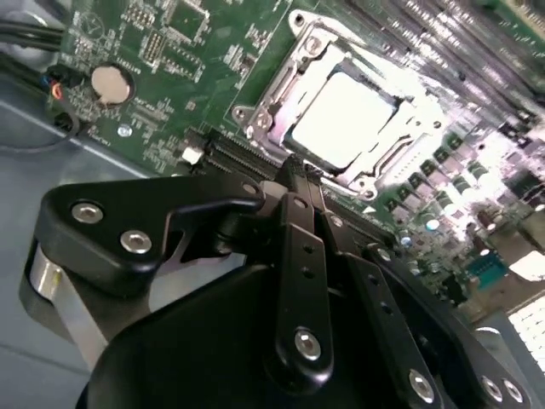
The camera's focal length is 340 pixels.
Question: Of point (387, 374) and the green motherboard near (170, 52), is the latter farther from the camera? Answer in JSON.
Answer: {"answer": true}

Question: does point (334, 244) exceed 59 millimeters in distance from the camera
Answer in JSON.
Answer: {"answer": true}

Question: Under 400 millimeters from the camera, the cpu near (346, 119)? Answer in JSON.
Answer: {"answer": true}

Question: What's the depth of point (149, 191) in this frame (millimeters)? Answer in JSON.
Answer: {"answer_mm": 89}

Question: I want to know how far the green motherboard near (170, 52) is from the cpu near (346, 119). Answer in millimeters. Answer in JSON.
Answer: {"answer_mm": 97}

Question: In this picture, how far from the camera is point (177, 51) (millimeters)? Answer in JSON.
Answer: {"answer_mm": 172}

